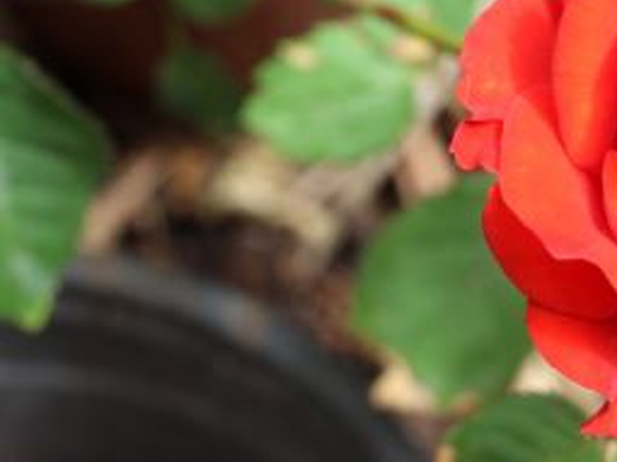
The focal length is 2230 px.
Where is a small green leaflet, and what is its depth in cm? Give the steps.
Location: (443, 298)
Edges: (412, 206), (480, 397)
Apparent span = sqrt((480 - 412)^2 + (397 - 206)^2) = 203 px
True span: about 3.2 cm
Distance = focal length * true span / apparent span = 2230 * 3.2 / 203 = 35.2 cm
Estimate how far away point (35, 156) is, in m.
0.372
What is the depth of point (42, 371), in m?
0.435
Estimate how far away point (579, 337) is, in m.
0.254
